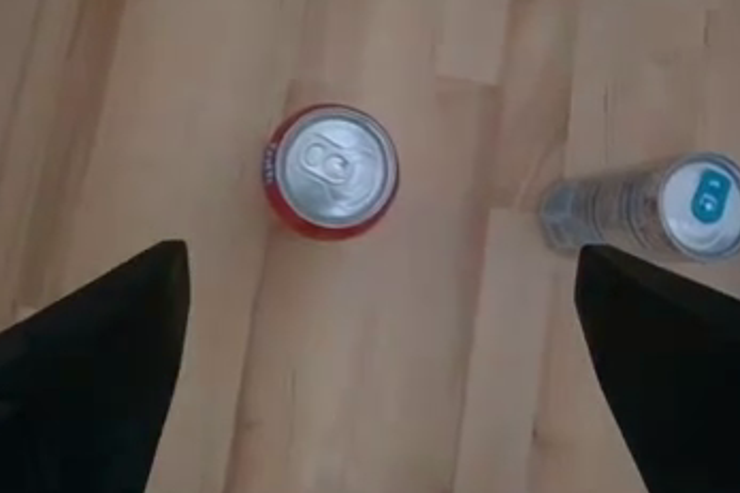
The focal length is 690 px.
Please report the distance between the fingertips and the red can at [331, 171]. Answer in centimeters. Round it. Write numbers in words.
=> twenty centimetres
